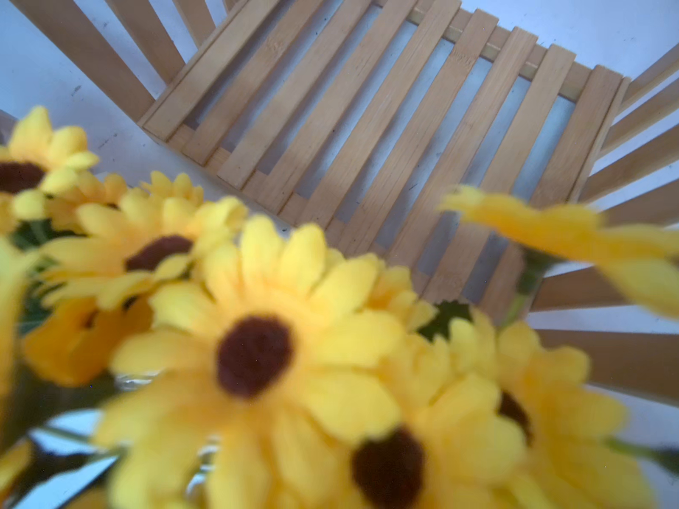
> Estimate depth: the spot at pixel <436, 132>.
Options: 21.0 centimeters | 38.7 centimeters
21.0 centimeters
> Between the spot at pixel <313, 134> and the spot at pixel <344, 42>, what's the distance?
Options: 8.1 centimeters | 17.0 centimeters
8.1 centimeters
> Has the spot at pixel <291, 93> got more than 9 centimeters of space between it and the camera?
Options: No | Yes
Yes
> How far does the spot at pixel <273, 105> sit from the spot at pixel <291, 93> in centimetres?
1.6 centimeters
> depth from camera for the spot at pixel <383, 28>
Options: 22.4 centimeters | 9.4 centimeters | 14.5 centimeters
22.4 centimeters
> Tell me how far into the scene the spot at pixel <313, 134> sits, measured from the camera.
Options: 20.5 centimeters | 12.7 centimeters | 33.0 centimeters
20.5 centimeters
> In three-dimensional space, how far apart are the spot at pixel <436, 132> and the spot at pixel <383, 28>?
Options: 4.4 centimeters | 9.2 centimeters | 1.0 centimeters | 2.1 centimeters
9.2 centimeters
